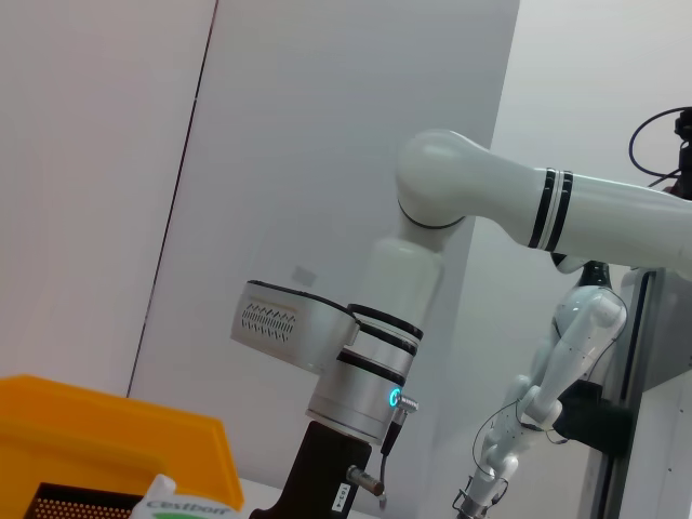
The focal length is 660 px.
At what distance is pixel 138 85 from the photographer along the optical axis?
2.367 feet

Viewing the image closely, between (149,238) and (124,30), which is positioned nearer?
(124,30)

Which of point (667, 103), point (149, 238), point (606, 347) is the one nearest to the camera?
point (149, 238)

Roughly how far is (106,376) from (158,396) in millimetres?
80

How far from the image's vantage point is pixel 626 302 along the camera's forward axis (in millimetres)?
1934

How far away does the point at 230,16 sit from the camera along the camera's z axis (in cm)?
86.8

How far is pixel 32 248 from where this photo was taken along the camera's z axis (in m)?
0.61

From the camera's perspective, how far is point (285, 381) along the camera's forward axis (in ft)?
2.74

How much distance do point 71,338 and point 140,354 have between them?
6.33 inches

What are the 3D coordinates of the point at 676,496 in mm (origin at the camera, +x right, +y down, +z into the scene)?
(875, 609, 1722)

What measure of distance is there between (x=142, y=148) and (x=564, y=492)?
2.12 meters

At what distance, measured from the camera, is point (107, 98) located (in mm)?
670

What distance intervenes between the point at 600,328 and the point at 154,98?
4.572 ft

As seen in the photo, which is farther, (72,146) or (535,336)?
(535,336)

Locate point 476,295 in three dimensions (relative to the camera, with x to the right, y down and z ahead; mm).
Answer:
(475, 115, 2276)

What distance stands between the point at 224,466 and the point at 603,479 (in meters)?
1.60

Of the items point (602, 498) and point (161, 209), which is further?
point (602, 498)

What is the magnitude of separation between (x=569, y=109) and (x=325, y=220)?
1.66m

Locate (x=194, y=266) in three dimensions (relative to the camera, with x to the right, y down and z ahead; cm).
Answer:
(-18.8, 0.5, 85.6)

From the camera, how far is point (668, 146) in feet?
7.36

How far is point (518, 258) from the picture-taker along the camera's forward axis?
7.449ft

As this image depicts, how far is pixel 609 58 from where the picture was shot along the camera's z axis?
7.225 feet

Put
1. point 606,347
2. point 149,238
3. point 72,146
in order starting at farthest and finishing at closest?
point 606,347, point 149,238, point 72,146
